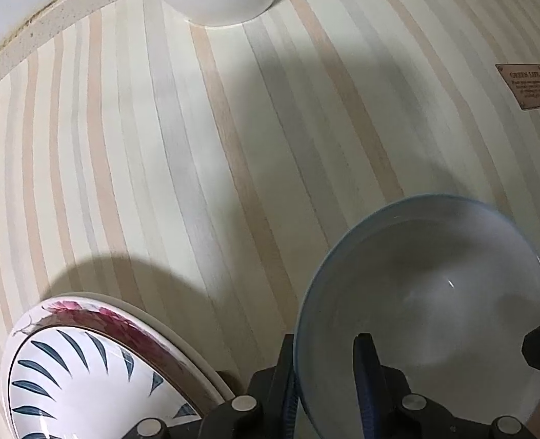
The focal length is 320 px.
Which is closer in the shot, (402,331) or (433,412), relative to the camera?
(433,412)

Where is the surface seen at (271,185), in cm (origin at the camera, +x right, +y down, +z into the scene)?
(0.0, -2.0, 19.1)

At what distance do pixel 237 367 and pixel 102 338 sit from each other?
0.085 meters

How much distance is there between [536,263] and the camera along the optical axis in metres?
0.100

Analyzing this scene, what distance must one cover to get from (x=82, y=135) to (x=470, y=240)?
0.857 feet

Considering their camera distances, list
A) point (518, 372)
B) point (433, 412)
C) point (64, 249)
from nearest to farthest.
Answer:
1. point (433, 412)
2. point (518, 372)
3. point (64, 249)

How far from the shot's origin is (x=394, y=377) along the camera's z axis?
0.254 feet

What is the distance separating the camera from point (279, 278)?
18.3 cm

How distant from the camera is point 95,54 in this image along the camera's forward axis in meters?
0.219

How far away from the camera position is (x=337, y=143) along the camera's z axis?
19.2 centimetres

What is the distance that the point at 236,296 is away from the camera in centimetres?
18.4

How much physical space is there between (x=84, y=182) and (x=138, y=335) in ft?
0.397

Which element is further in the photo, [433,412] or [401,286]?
[401,286]

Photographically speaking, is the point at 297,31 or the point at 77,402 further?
the point at 297,31

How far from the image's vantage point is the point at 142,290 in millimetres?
189

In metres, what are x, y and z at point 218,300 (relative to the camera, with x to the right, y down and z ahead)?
(-0.032, 0.048, 0.184)

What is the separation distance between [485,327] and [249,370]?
137 millimetres

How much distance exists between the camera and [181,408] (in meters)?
0.150

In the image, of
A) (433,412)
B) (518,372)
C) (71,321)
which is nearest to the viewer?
(433,412)

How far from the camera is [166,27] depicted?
0.710 feet

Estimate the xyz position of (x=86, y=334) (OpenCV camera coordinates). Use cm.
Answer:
(-11.2, 6.3, 15.7)

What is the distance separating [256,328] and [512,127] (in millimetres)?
241

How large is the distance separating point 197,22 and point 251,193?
152 mm
